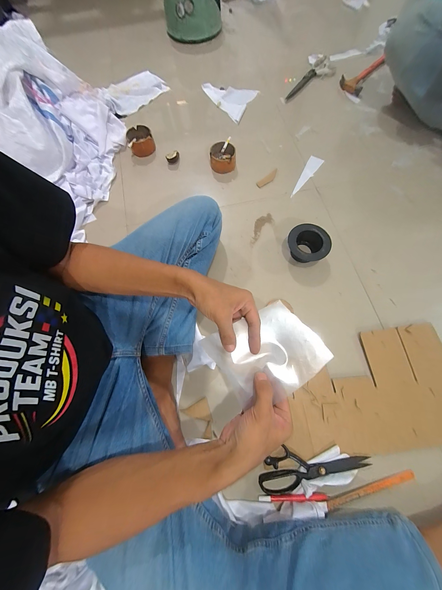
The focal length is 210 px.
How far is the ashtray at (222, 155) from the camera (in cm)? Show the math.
Edge pixels: (222, 141), (222, 174)
Real size across the line of sight ~ 10.7 cm
Size in the image = 174 - 141 = 33 px
Distance from the camera = focal length * real size / size in the image = 210 * 10.7 / 33 = 68.1 cm
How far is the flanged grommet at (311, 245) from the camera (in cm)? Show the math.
Edge pixels: (287, 243), (331, 243)
Real size across the line of sight ~ 11.9 cm
Size in the image = 331 - 287 = 44 px
Distance from the camera = focal length * real size / size in the image = 210 * 11.9 / 44 = 56.8 cm
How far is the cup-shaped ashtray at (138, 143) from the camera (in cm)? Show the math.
Edge pixels: (141, 125), (141, 158)
Real size across the line of sight ~ 11.2 cm
Size in the image = 158 - 125 = 33 px
Distance from the camera = focal length * real size / size in the image = 210 * 11.2 / 33 = 71.3 cm
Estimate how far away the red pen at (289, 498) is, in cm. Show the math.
Edge pixels: (258, 499), (328, 497)
Real size across the line of sight ~ 13.7 cm
Size in the image = sqrt((328 - 258)**2 + (499 - 497)**2) = 70 px
Distance from the camera = focal length * real size / size in the image = 210 * 13.7 / 70 = 41.1 cm
